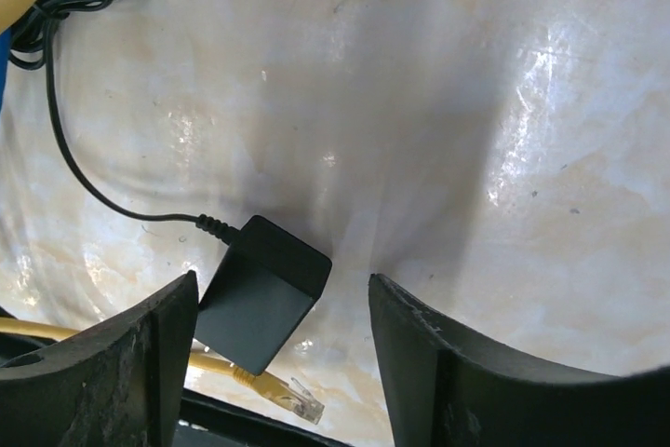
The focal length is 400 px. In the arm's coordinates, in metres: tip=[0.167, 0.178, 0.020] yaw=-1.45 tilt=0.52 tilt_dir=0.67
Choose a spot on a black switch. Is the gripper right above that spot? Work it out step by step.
Black switch: at (267, 286)
Spot straight below the gripper: (282, 281)
Offset right in the picture ~ 0.000 m
Offset up in the picture ~ 0.007 m
Picture right, in the arm's axes = (cos(yaw), sin(yaw)) = (cos(-1.45), sin(-1.45)) = (0.121, -0.993)
Picture up, in the arm's axes = (-sin(yaw), cos(yaw)) = (0.993, 0.121)
Move = offset right * picture right + offset up * picture up = 0.000 * (0.121, -0.993) + 0.007 * (0.993, 0.121) = (0.007, 0.001) m
Target = tip + move = (0.167, 0.178) + (0.007, 0.001) = (0.174, 0.179) m
Distance to move = sqrt(0.007**2 + 0.001**2) = 0.007 m
Lined up (within 0.02 m)? 0.007 < 0.02, so yes
